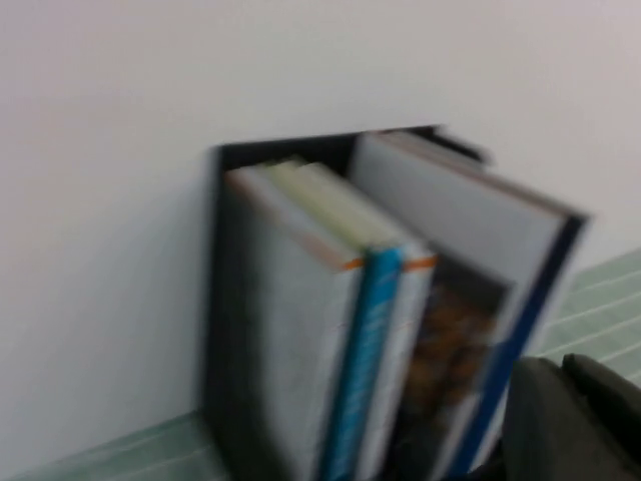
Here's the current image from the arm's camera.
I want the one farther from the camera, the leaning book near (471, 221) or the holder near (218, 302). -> the holder
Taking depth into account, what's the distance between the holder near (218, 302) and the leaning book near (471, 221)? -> 231 mm
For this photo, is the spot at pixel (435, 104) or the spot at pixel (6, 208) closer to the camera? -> the spot at pixel (6, 208)
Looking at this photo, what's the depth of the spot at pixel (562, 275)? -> 429 mm
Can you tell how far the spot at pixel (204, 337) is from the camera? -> 582 mm
